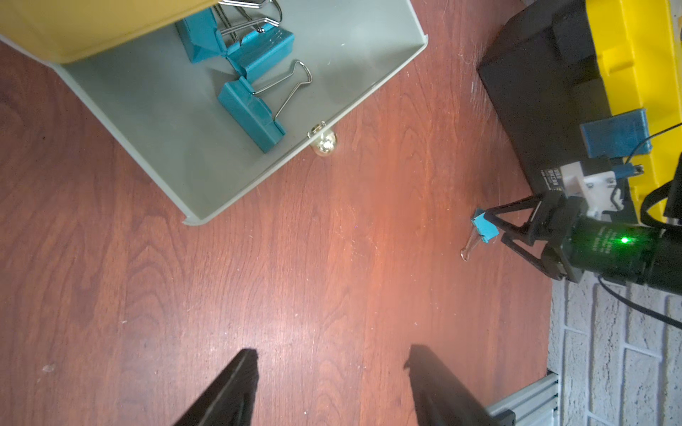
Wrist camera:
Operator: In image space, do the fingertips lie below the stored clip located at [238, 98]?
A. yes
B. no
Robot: A.
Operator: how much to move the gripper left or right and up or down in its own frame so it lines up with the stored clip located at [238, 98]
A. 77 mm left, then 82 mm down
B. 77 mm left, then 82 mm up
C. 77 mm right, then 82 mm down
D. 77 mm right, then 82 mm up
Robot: B.
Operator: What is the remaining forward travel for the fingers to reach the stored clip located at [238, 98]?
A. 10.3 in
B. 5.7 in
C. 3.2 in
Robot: B.
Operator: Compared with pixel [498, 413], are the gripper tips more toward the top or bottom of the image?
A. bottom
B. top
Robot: B.
